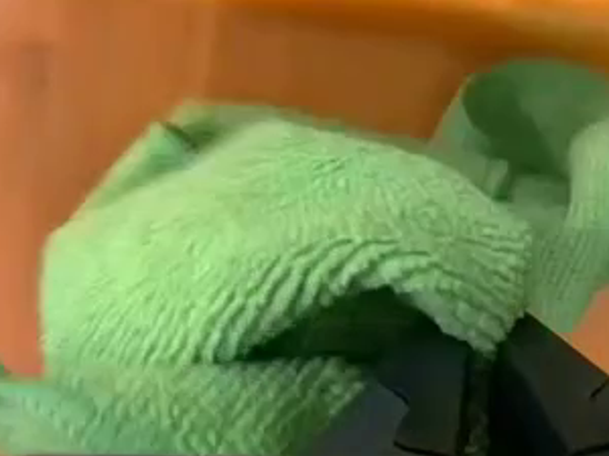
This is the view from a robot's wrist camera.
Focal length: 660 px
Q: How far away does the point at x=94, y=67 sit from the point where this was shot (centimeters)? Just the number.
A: 20.9
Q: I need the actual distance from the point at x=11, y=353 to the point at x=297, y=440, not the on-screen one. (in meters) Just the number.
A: 0.170
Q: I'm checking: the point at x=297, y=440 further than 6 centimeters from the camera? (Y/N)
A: Y
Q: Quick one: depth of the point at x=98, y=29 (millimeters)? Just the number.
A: 207
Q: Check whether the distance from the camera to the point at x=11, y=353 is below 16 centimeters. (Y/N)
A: N
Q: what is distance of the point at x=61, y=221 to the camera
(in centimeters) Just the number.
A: 21.9
